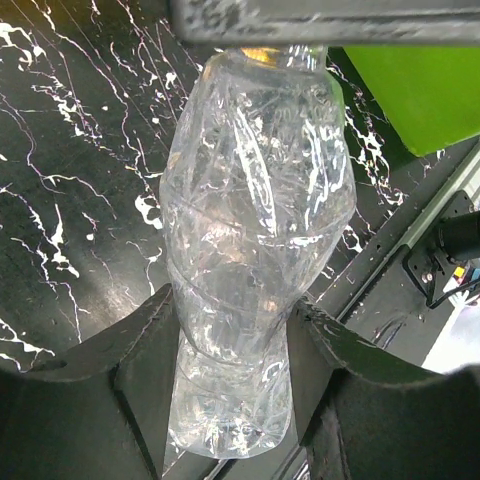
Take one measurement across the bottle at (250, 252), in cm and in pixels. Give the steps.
True size ≈ 5.1 cm
Endpoints: (167, 256), (332, 249)
Size in pixels = √((332 − 167)² + (256 − 249)²) = 165 px
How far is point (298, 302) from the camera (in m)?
0.125
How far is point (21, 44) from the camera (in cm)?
34.2
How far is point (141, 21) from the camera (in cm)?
40.6
